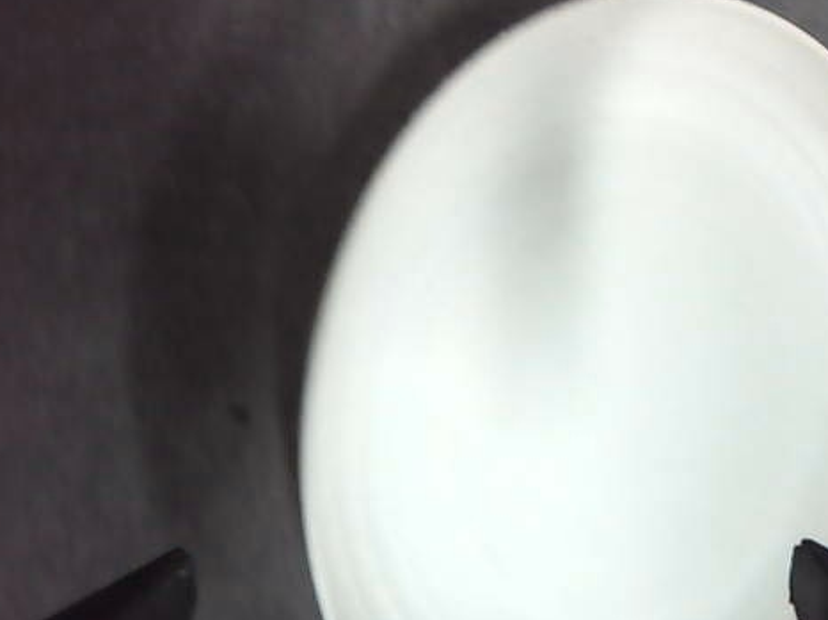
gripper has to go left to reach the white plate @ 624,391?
no
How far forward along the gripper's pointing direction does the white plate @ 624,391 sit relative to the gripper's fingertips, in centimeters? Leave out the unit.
9.7
